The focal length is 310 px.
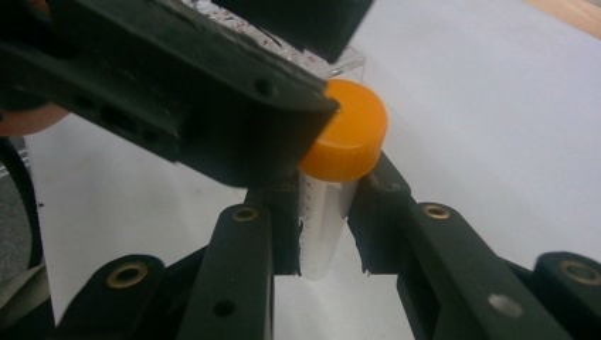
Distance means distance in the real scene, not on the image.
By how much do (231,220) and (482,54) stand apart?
312 mm

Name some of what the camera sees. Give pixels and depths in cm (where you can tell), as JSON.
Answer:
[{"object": "clear tubes", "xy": [284, 46]}, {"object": "tube", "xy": [322, 227], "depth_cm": 9.7}]

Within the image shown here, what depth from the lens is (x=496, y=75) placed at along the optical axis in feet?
0.894

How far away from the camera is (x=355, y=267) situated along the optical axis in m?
0.185

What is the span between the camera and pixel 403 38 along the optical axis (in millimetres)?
304

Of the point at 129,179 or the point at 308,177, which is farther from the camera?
the point at 129,179

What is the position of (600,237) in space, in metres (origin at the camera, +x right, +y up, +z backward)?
(0.187, -0.042, -0.191)

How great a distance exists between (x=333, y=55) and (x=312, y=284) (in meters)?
0.137

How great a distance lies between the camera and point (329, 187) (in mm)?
80

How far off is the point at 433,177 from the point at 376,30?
17.6cm

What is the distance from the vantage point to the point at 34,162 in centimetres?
23.3

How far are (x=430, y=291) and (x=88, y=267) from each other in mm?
203

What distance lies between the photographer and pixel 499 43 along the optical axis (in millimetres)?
298

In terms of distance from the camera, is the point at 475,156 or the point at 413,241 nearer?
the point at 413,241

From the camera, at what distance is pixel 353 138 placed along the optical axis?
0.066 metres

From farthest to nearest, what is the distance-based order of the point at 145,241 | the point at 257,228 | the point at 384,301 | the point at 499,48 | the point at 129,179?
the point at 499,48 → the point at 129,179 → the point at 145,241 → the point at 384,301 → the point at 257,228

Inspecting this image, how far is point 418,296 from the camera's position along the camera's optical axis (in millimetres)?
70

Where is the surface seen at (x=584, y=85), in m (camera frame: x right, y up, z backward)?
(0.244, 0.072, -0.263)
